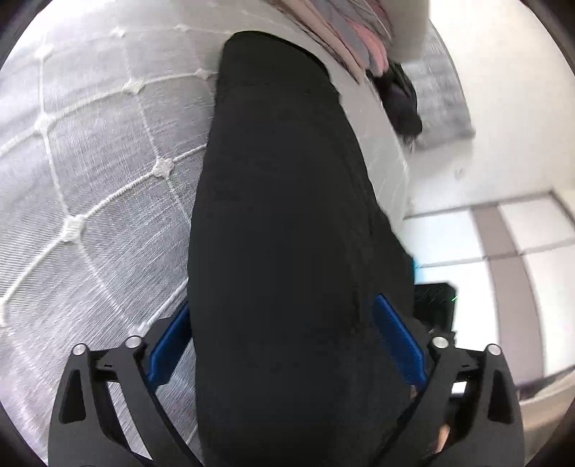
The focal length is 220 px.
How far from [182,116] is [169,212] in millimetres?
69

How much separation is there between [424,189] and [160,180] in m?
2.169

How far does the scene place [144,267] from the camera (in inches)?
3.85

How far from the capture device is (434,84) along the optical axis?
3.744 feet

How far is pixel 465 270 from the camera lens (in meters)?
1.097

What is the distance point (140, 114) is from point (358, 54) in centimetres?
75.7

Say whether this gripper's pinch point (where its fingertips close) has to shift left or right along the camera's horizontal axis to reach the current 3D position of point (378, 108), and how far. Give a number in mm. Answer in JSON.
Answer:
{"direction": "right", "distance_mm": 416}

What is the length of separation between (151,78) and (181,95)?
0.091ft

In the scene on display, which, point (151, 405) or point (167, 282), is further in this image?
point (167, 282)

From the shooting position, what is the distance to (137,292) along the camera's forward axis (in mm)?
92

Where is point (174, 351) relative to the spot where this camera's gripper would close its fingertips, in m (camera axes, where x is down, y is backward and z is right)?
(0.014, 0.054, -0.047)

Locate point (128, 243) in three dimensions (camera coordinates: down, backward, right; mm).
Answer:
(3, -92, -80)

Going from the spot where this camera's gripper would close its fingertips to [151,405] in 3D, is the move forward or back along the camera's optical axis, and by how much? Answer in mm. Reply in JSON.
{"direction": "back", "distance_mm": 93}

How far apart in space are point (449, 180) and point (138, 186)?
2171 mm

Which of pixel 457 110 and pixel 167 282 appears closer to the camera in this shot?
pixel 167 282

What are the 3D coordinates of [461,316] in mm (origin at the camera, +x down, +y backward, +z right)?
(441, -889, 971)

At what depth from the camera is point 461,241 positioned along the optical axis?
51.12 inches

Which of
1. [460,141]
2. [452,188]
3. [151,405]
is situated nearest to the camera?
[151,405]

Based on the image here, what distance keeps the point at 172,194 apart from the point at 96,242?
0.053m

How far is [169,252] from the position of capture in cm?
11.1

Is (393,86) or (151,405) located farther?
(393,86)

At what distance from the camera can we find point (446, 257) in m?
1.310

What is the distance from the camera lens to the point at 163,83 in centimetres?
10.9

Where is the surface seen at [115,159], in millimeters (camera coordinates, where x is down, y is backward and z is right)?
(-41, -87, -90)

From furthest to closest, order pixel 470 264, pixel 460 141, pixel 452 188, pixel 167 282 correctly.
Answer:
pixel 452 188
pixel 460 141
pixel 470 264
pixel 167 282

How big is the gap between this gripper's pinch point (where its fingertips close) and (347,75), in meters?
0.686

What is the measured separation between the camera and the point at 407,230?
1.853 meters
